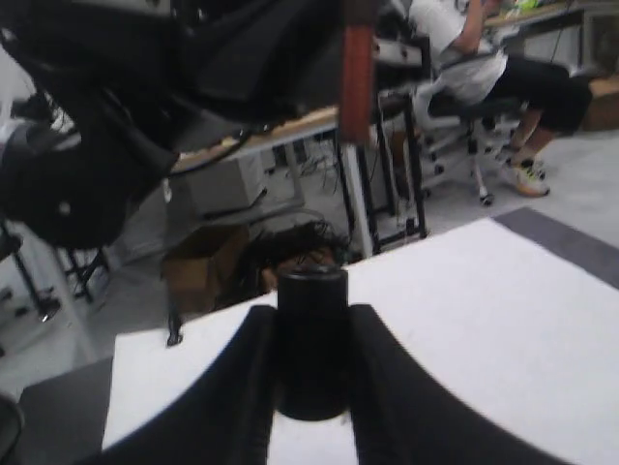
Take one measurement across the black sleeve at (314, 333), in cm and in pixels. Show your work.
Real span ≈ 3.4 cm
Endpoints: (314, 265), (314, 420)
Span in pixels = 420 - 265 = 155 px
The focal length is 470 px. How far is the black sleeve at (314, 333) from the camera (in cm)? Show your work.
Distance = focal length * real span / span in pixels = 470 * 3.4 / 155 = 10.3 cm
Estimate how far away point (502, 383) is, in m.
0.469
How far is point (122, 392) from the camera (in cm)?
58.2
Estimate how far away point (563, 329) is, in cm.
51.8
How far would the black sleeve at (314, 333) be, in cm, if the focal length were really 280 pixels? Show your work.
Distance = focal length * real span / span in pixels = 280 * 3.4 / 155 = 6.1 cm
